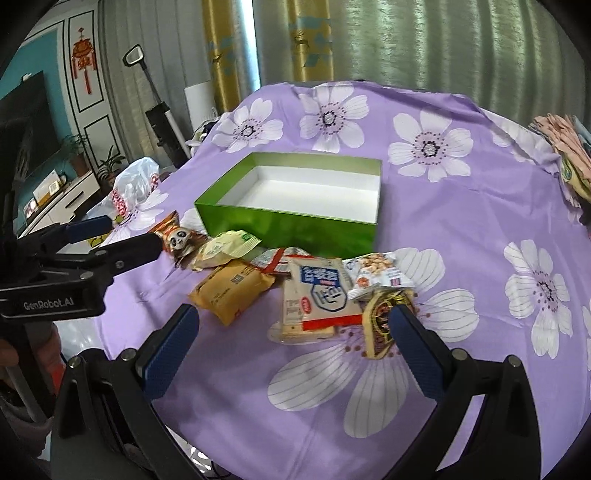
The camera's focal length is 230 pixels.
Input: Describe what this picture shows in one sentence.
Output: Black robotic grippers reach over a table with a purple flowered cloth, where several snack packets lie in front of an open green box with a white interior.
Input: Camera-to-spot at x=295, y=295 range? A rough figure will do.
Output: 249 mm
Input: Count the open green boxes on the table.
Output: There is one open green box on the table.
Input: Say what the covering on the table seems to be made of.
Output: Fabric, by the look of it.
